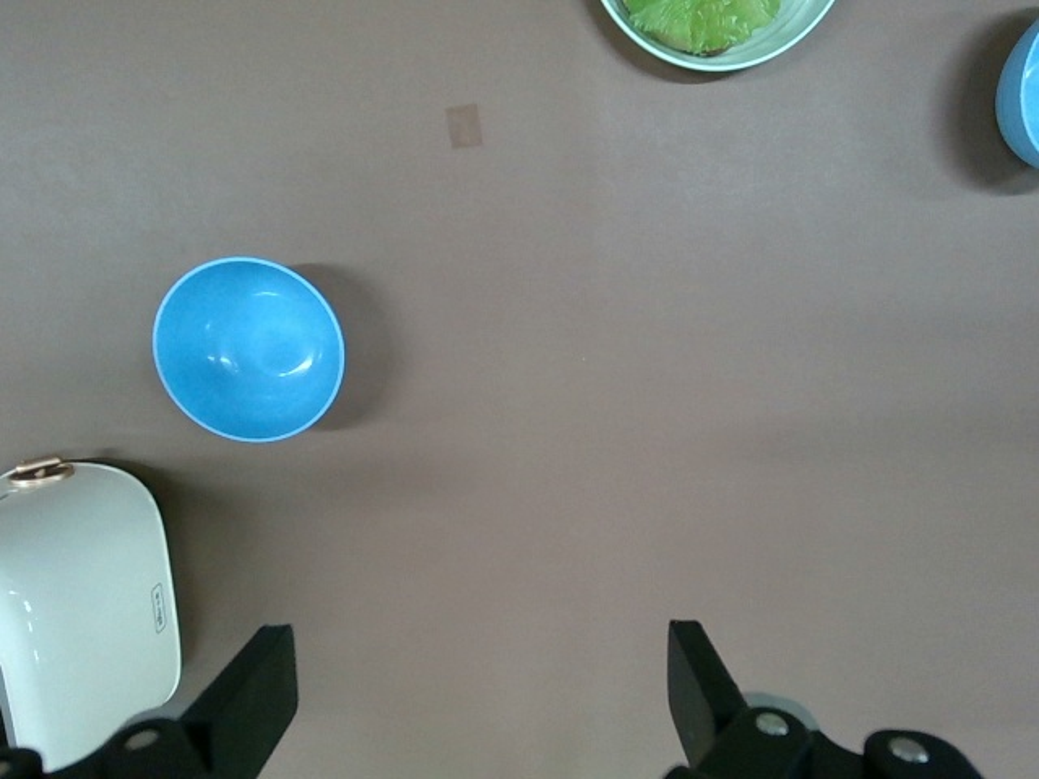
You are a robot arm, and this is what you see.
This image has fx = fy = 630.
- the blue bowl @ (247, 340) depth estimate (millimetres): 489
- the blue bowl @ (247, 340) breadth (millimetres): 132
